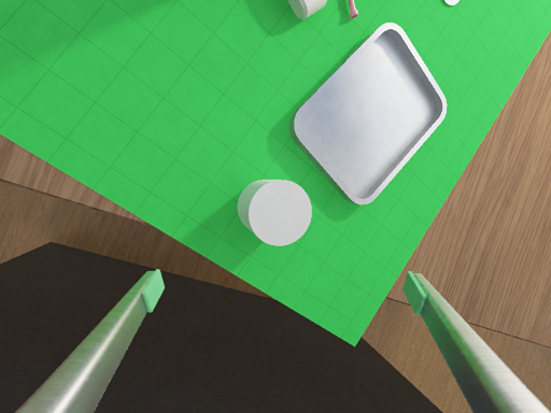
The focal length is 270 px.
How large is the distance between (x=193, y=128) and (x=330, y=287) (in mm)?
195

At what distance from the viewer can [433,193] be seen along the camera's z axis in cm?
29.4

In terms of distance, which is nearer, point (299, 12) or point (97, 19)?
point (97, 19)

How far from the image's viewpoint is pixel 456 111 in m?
0.29

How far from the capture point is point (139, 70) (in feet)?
0.66

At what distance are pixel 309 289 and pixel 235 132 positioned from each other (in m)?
0.16

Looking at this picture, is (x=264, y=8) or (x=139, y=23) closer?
(x=139, y=23)

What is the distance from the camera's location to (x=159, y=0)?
199 mm

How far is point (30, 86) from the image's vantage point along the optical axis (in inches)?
7.14

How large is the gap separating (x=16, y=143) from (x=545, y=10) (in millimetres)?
548

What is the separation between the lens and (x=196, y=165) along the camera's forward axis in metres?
0.22

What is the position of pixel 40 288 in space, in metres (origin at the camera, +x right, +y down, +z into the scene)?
(-0.488, 0.171, 0.555)

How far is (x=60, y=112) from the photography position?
188 millimetres

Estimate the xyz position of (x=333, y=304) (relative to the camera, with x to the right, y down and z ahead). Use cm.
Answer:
(5.8, 9.9, 26.9)

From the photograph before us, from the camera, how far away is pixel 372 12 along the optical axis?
25.1 cm

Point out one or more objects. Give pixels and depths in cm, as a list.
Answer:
- cylinder [274, 211]: 19.0 cm
- tray [369, 115]: 25.8 cm

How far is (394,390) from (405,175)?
26.06 inches
